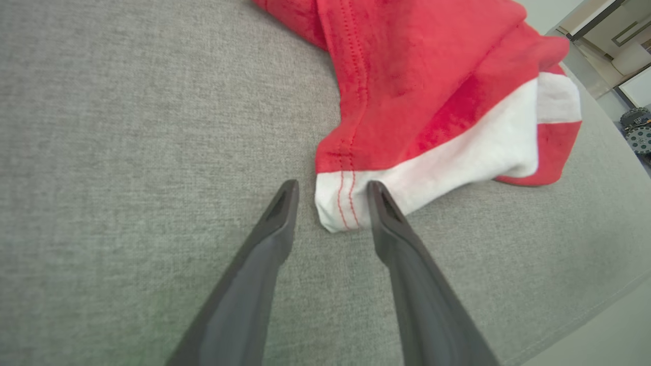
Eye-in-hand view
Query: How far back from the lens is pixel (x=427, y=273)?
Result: 66 millimeters
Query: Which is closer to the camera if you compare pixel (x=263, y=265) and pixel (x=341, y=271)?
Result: pixel (x=263, y=265)
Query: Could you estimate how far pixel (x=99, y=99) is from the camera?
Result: 92 millimeters
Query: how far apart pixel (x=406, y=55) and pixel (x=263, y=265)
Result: 111 millimeters
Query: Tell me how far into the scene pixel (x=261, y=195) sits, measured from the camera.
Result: 104 millimeters
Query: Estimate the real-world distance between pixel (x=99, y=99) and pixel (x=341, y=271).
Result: 119 millimeters
